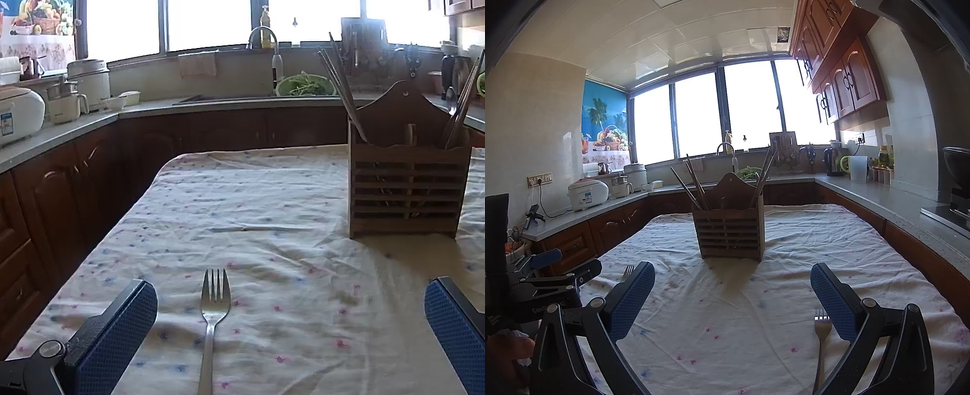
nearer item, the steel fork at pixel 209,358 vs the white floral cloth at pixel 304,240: steel fork
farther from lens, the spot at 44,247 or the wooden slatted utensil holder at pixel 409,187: spot at 44,247
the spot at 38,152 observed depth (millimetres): 942
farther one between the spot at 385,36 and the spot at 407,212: spot at 385,36
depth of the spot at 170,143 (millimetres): 1472
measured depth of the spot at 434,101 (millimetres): 1213
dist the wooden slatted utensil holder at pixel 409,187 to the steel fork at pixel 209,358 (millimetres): 277
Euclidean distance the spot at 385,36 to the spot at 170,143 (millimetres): 1272
